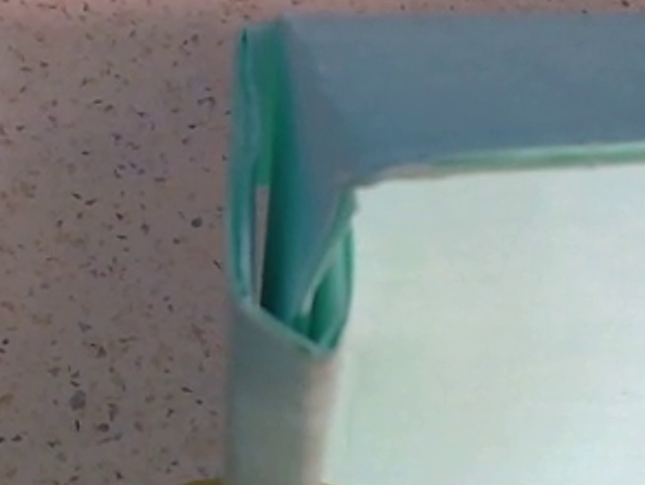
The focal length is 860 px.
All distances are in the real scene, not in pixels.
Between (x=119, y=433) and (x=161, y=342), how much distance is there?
0.027m

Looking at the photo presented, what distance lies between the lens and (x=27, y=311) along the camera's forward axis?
23.0 cm

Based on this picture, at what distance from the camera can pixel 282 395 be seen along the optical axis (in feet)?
0.199

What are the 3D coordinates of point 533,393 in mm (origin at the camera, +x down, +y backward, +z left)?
(24, -140, -33)

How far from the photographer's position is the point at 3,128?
0.823 feet

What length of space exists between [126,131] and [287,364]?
21.5 centimetres

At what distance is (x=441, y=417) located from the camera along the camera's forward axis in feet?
0.459

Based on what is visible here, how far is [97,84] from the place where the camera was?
10.46 inches

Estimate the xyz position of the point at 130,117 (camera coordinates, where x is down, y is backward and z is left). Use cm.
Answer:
(-3.9, -26.4, 6.0)

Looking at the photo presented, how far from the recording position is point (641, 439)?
151mm

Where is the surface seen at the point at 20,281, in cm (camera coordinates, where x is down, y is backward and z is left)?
(1.1, -23.3, 8.4)

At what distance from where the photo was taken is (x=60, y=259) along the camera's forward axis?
23.8 cm

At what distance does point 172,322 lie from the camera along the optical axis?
239 mm

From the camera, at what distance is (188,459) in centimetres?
22.4
